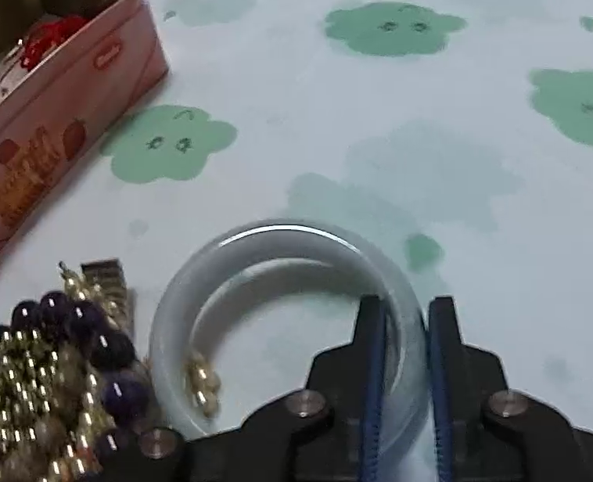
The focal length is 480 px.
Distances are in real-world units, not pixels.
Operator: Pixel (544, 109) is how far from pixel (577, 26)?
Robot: around 65 millimeters
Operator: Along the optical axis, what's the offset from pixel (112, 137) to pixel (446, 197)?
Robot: around -51 millimeters
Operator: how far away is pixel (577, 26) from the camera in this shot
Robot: around 180 millimeters
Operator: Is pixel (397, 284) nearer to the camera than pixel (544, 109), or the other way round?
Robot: pixel (397, 284)
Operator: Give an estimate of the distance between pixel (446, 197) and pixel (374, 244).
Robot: around 29 millimeters
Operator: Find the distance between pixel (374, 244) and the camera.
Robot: around 147 millimeters
